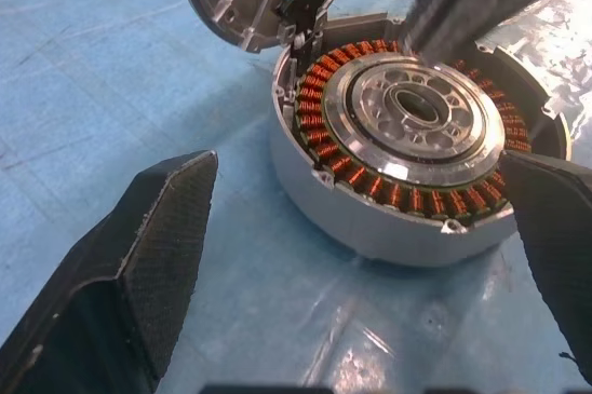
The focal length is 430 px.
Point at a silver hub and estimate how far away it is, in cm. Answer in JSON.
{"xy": [420, 123], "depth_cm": 13.2}
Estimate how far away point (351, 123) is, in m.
0.130
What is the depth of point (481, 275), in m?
0.134
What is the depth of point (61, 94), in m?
0.159
